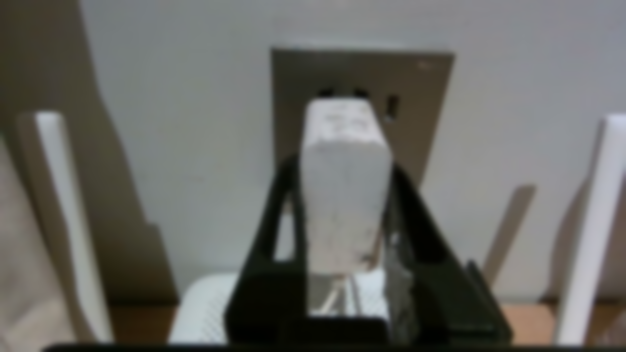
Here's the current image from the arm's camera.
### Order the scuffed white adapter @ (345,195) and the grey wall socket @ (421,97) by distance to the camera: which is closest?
the scuffed white adapter

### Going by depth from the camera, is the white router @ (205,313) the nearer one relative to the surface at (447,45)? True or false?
false

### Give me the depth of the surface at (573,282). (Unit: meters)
0.144m

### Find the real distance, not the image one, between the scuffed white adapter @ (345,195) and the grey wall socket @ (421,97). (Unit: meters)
0.083m

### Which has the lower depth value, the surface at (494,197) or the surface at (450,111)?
the surface at (450,111)

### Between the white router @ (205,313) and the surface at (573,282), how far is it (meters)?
0.198m

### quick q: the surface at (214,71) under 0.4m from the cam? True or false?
true

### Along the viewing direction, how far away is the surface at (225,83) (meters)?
0.162m

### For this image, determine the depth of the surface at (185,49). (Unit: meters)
0.153m

